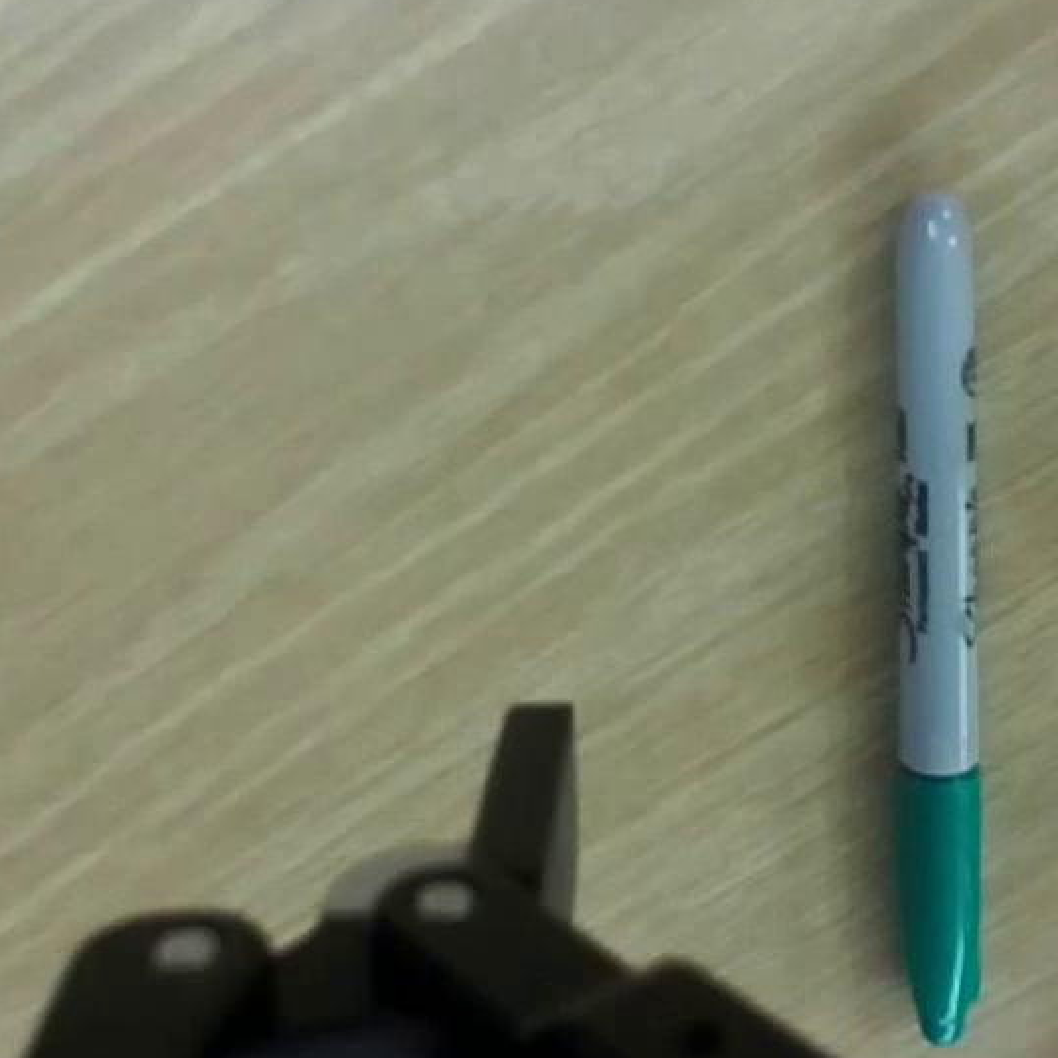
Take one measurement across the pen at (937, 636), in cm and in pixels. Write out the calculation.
Actual size ≈ 13.2 cm
Opposite edges: (937, 196), (937, 1043)
Size in the image = 1043 - 196 = 847 px
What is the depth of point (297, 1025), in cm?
11.0
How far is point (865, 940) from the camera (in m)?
0.239
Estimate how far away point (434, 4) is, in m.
0.188
